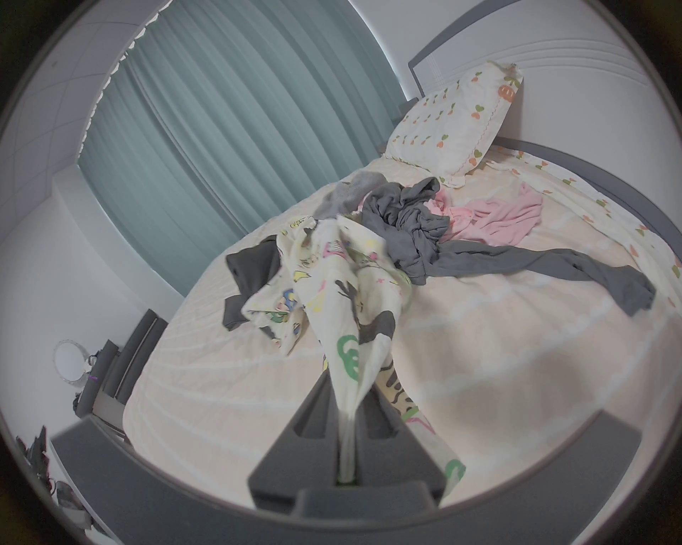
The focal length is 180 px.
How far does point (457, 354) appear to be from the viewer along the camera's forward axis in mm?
163

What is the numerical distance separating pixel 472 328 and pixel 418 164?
55.6 cm

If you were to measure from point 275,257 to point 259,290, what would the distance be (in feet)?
0.249

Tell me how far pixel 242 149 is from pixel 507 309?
5.506 feet

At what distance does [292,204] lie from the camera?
144.9 cm

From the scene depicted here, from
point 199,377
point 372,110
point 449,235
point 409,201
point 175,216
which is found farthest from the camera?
point 175,216

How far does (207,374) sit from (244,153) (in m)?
1.480

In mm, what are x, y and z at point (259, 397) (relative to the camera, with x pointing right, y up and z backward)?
(-129, -199, -243)

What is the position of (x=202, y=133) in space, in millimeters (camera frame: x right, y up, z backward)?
(-1088, 1096, -1013)

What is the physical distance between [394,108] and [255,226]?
4.929 feet

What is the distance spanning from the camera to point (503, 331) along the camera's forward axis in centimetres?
14.9

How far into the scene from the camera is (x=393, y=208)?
11.29 inches

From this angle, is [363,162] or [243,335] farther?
[363,162]

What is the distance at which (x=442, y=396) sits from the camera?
0.143 metres

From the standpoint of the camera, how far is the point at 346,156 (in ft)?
4.040

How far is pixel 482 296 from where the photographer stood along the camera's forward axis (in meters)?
0.187

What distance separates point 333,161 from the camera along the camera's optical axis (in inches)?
49.14

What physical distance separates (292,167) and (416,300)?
140.7 centimetres

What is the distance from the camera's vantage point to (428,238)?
0.829 feet

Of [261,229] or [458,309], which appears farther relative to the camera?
[261,229]

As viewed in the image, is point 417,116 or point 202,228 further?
point 202,228

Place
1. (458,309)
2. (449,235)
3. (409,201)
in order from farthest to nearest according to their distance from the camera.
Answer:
(409,201)
(449,235)
(458,309)

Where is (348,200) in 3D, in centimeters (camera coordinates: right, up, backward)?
(1.7, 15.0, -36.6)
